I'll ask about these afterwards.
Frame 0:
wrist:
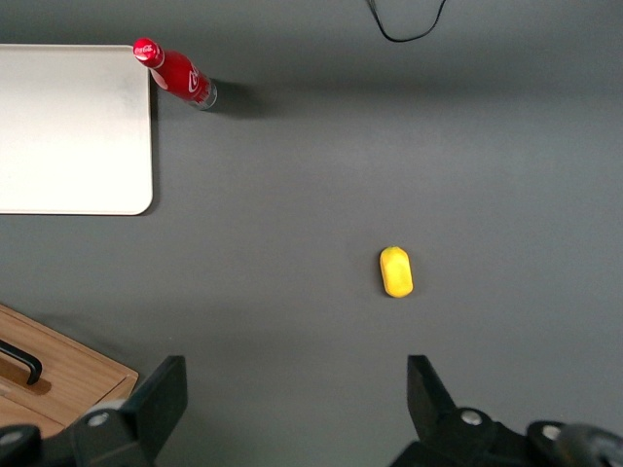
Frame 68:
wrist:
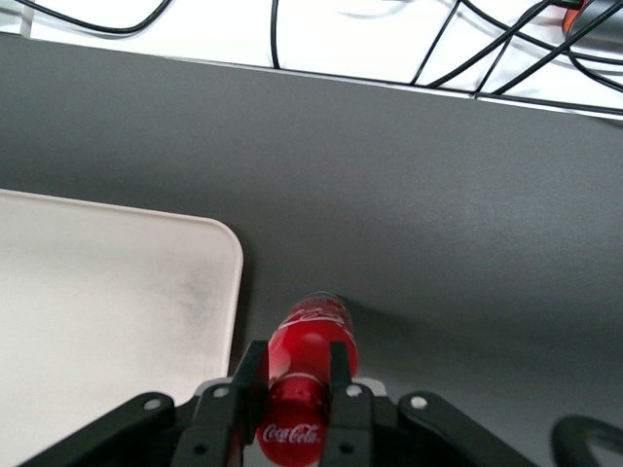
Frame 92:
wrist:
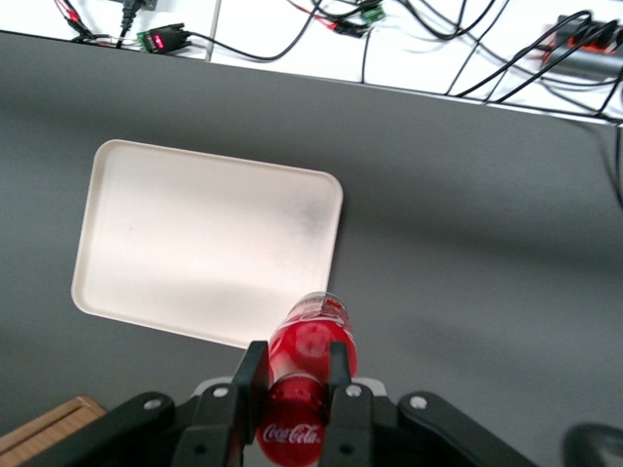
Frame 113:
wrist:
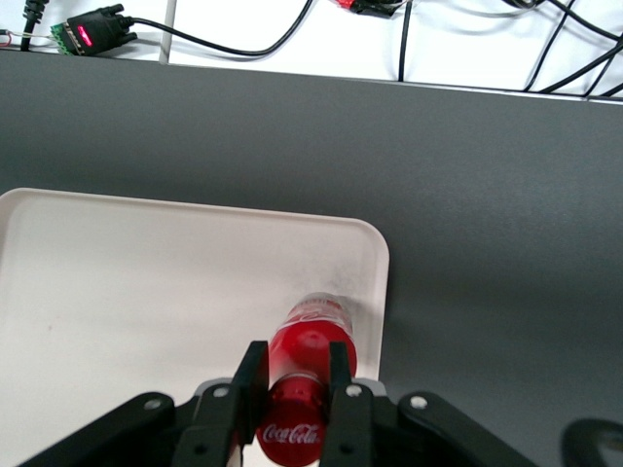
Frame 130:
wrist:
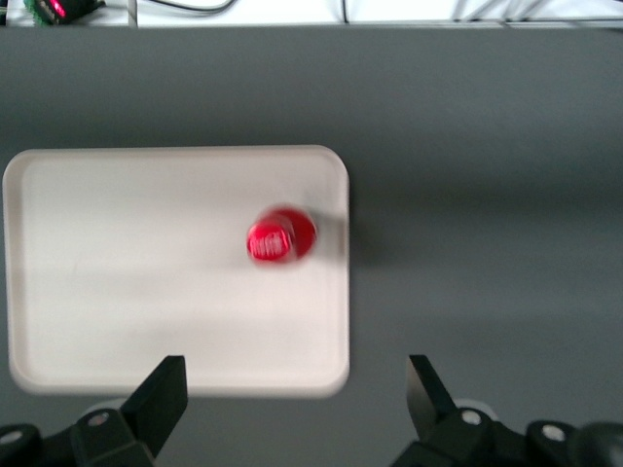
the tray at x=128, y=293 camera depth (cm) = 42.0
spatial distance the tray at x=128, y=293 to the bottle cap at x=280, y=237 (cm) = 27.3
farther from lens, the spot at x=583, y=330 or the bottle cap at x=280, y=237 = spot at x=583, y=330
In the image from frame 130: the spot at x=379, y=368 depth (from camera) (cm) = 41.5
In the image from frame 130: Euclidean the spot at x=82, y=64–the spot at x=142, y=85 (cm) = 7.1
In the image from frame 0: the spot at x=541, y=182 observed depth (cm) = 60.4
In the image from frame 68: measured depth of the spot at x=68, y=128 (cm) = 32.8
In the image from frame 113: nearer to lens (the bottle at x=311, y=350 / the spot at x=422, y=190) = bottle at x=311, y=350
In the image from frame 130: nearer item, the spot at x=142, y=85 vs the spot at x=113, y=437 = spot at x=113, y=437
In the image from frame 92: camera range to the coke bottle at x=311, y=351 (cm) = 16.6
